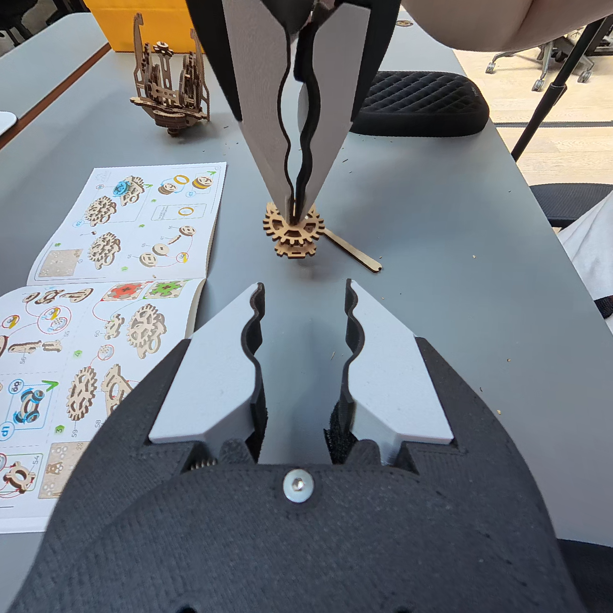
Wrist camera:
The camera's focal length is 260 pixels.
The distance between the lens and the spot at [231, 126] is 32 centimetres.
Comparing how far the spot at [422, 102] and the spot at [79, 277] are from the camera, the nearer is the spot at [79, 277].
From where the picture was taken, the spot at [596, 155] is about 143 centimetres away.
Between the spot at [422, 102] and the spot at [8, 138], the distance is 50 centimetres.
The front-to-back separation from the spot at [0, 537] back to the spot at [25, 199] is 13 centimetres.
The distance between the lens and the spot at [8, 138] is 31 centimetres.
